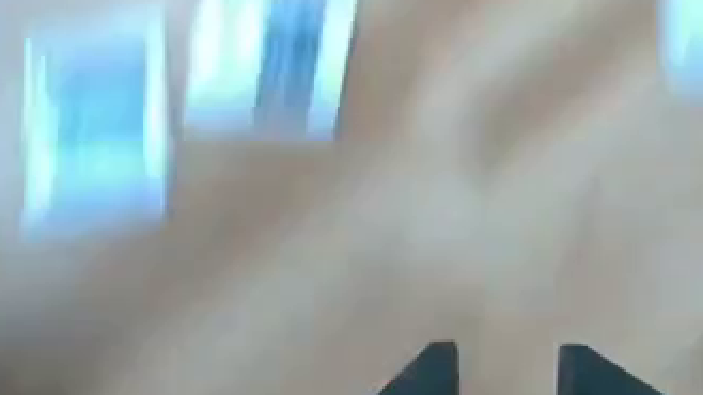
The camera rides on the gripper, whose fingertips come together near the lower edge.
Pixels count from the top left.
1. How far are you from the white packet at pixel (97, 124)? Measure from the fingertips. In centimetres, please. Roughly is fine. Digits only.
21
